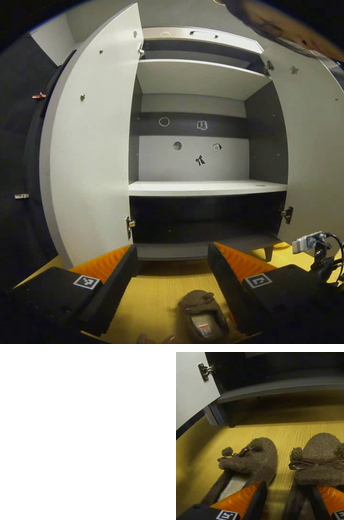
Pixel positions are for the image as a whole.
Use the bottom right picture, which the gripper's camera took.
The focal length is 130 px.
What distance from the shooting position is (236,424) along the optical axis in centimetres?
44.8

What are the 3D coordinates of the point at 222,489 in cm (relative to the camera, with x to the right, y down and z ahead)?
(-7.0, 10.5, 19.1)

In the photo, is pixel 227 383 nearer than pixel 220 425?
Yes

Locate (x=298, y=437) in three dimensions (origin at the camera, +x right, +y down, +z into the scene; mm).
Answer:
(93, 6, 290)

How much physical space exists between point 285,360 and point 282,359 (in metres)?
0.014

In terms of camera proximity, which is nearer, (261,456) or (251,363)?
(261,456)

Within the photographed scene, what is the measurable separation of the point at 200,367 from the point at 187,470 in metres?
0.332

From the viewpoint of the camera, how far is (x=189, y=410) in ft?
0.878

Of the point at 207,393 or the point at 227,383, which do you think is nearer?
the point at 207,393

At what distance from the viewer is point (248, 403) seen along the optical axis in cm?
59.3

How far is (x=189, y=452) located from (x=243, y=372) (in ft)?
1.370

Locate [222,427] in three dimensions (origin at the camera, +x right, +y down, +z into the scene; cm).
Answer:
(-14.8, -3.4, 46.5)

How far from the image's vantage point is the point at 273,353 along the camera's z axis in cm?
41.3

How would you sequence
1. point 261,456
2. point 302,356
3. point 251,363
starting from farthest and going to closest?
1. point 251,363
2. point 302,356
3. point 261,456

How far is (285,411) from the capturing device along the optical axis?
414 mm

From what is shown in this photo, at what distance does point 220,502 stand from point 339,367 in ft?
1.860

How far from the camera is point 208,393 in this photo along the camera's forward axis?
1.017 feet

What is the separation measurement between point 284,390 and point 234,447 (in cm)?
21.6

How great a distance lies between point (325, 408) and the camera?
35.5 cm

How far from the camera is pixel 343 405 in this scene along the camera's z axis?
1.093ft

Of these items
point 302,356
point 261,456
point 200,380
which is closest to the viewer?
point 261,456

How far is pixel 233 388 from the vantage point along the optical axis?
0.411m

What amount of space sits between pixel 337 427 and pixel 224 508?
308 millimetres
